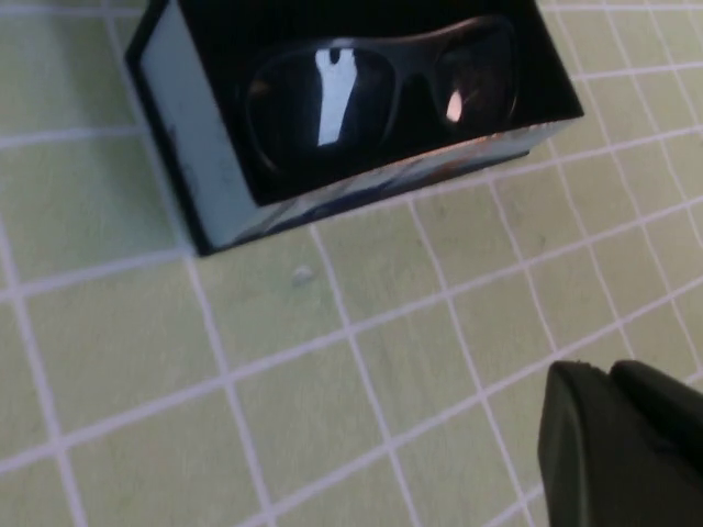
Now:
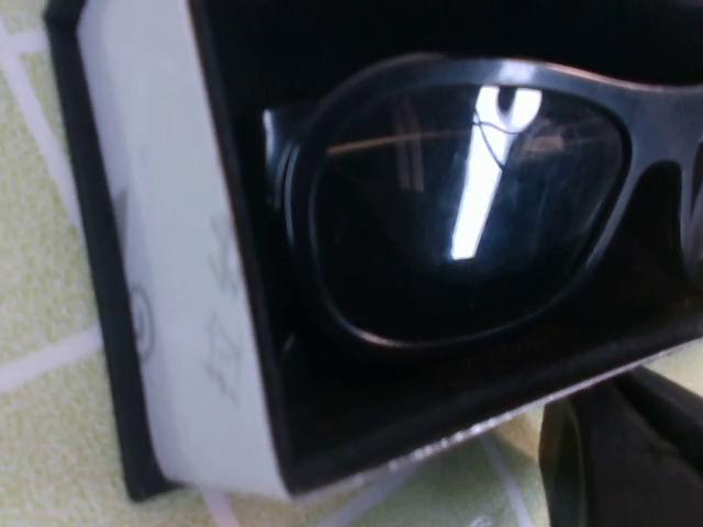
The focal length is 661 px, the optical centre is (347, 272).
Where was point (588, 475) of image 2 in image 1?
on the gripper
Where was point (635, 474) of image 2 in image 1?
on the gripper
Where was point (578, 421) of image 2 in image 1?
on the gripper
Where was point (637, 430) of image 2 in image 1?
on the gripper
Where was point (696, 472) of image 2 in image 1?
on the gripper
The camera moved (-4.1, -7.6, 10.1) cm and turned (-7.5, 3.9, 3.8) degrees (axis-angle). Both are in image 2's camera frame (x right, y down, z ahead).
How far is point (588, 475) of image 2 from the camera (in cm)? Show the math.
In image 1: it moves with the camera, so can't triangulate
Depth ≈ 7.8 cm
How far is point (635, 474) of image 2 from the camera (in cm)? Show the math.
In image 1: it moves with the camera, so can't triangulate
Depth ≈ 7.7 cm
